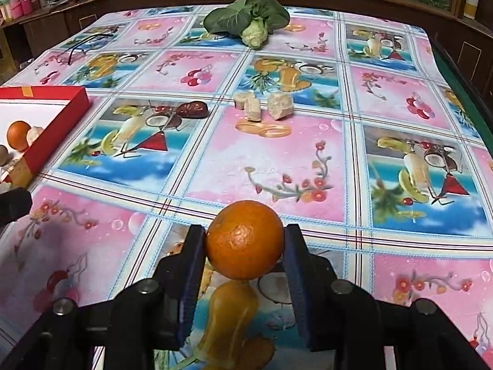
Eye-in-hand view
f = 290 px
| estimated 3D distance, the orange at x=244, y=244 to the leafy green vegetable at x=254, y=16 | 402 millimeters |
